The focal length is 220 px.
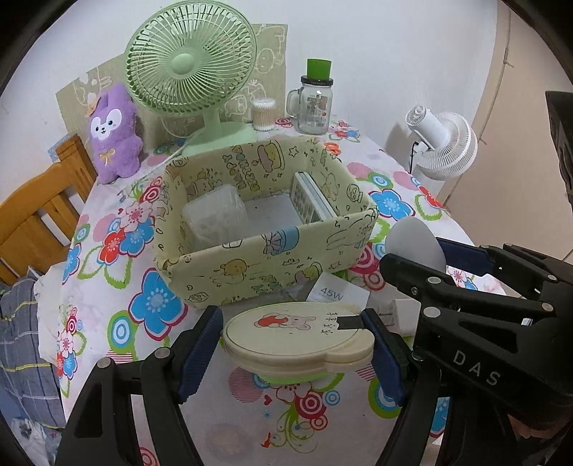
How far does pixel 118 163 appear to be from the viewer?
0.342 m

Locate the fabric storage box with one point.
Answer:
(272, 265)

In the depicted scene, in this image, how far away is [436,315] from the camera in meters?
0.066

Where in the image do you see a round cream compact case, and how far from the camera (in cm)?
[297,337], 9.6 cm

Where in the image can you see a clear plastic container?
(215, 215)

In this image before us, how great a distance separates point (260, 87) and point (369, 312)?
0.576 m

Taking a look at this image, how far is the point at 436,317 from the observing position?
0.215 feet

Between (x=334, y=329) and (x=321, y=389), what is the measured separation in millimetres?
126

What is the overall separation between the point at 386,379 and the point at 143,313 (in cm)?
25.8

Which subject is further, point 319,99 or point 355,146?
point 355,146

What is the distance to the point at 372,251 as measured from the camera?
27.7 centimetres

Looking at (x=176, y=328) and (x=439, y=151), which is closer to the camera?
(x=176, y=328)

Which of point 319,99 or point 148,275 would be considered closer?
point 148,275

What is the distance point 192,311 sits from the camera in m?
0.223

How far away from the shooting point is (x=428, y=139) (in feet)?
1.840

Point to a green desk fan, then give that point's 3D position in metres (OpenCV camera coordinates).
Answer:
[193,72], at (-0.136, -0.255, 0.215)

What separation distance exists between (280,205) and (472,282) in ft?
1.051

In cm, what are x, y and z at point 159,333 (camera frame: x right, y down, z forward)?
(-14.6, 9.3, 20.4)

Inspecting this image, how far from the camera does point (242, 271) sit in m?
0.176

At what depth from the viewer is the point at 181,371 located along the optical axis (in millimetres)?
66

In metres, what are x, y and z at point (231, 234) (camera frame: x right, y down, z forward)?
(-0.057, -0.016, 0.214)
